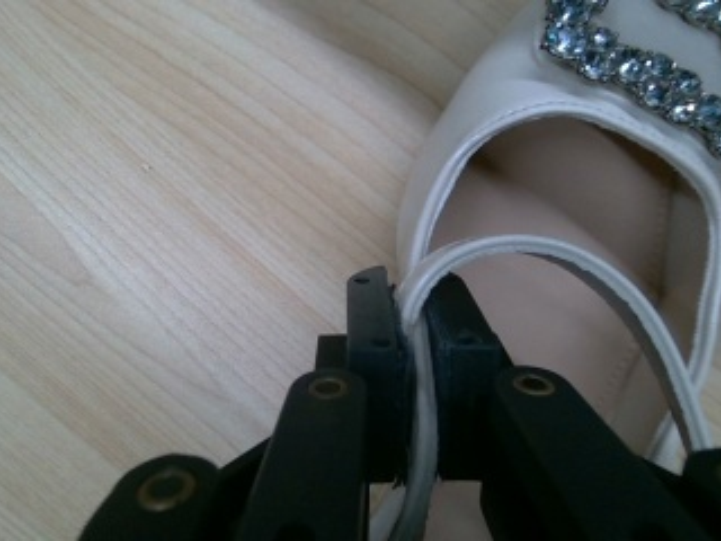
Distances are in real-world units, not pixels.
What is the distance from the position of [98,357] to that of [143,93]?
0.081 metres

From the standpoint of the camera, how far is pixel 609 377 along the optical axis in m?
0.127

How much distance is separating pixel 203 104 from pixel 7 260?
0.252ft

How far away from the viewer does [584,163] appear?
13.1 centimetres

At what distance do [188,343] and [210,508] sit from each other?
0.101m

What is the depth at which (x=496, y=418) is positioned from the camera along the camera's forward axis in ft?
0.217

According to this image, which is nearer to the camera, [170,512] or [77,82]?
[170,512]

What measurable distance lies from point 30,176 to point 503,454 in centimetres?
15.6

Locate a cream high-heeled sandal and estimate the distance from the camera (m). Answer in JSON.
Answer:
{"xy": [580, 305], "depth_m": 0.127}

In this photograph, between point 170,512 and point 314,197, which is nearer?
point 170,512

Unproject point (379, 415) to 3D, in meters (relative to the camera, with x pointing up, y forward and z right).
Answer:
(-0.022, 0.075, 0.003)

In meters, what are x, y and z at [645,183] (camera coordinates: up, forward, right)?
(0.023, 0.131, 0.077)

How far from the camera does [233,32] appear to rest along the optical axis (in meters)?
0.147

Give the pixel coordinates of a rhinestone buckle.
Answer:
(661, 61)

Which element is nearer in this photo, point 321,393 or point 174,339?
point 321,393

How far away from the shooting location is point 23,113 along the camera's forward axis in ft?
0.488

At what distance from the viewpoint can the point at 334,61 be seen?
0.478 feet

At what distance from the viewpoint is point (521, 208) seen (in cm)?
13.0

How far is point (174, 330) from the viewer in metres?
0.147
